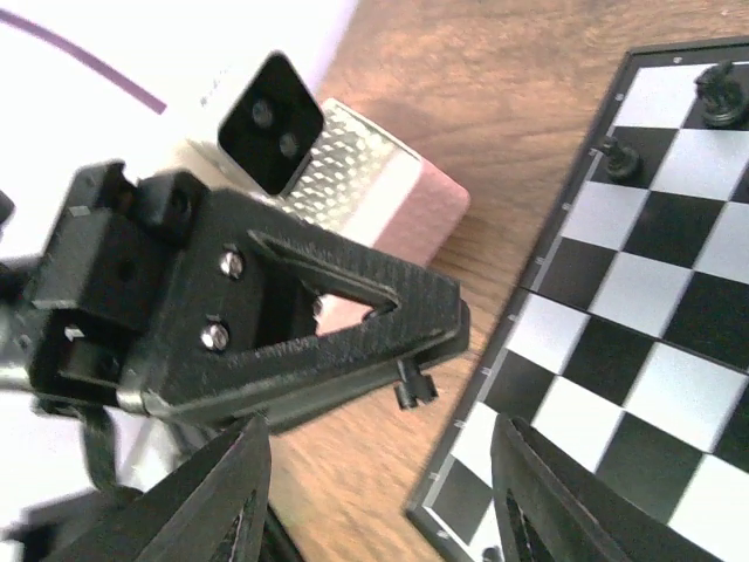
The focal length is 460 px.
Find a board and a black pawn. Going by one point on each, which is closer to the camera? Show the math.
Board: pixel (617, 350), depth ≈ 20.0 cm
Black pawn: pixel (623, 158), depth ≈ 22.2 cm
Depths: 20.0 < 22.2
Closer to the camera: board
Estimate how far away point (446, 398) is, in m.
0.277
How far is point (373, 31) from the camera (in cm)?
49.3
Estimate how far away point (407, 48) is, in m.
0.433
